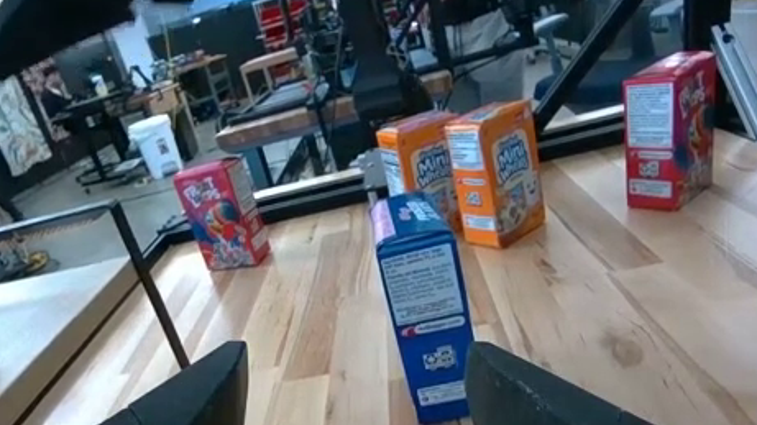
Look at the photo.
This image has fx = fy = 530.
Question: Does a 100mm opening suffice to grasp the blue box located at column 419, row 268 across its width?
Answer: Yes.

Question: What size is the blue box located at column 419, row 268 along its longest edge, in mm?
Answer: That's around 138mm.

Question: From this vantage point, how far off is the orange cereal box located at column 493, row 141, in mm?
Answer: I'd estimate 470mm.

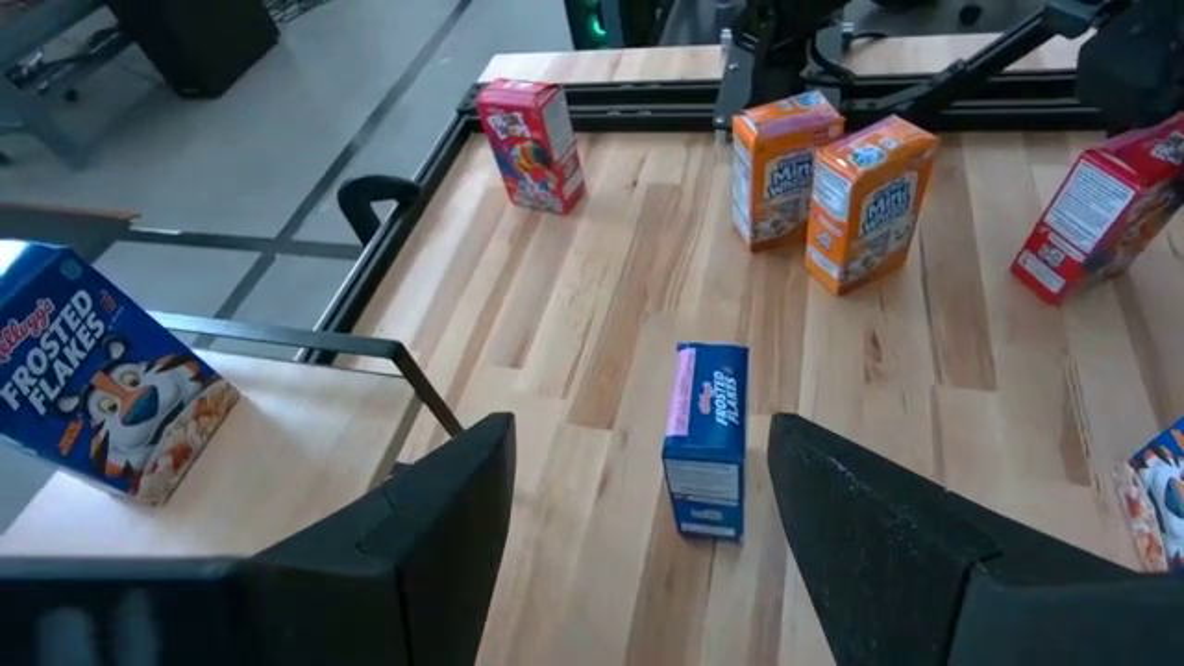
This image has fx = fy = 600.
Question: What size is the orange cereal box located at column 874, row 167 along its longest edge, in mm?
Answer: That's around 133mm.

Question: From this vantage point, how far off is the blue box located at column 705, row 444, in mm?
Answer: I'd estimate 299mm.

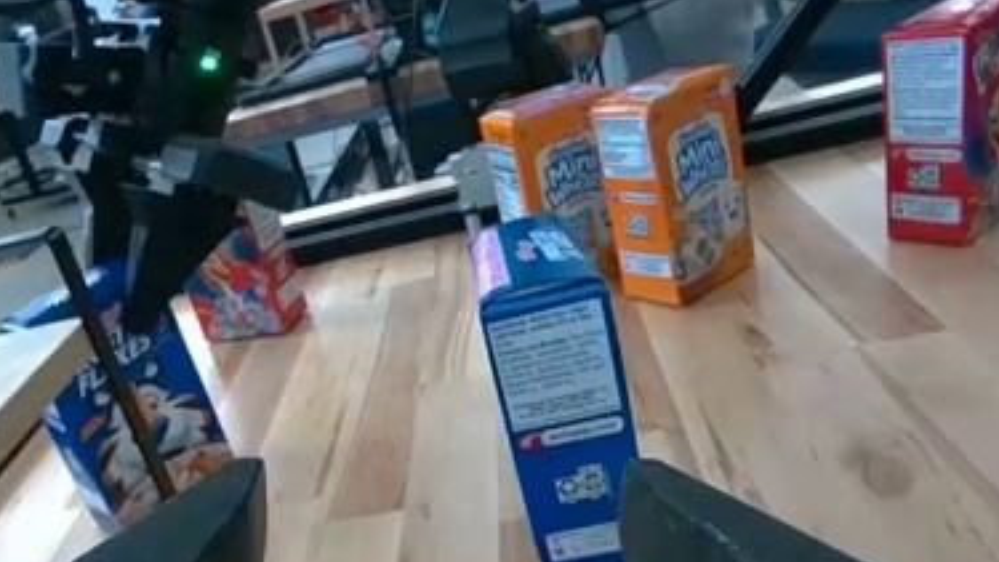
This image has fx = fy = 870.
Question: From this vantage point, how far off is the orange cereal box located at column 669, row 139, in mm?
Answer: I'd estimate 470mm.

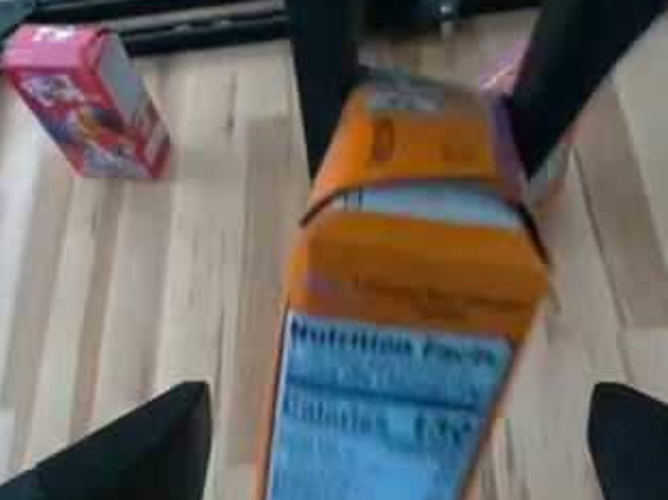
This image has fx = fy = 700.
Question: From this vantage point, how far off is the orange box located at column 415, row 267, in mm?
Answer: I'd estimate 102mm.

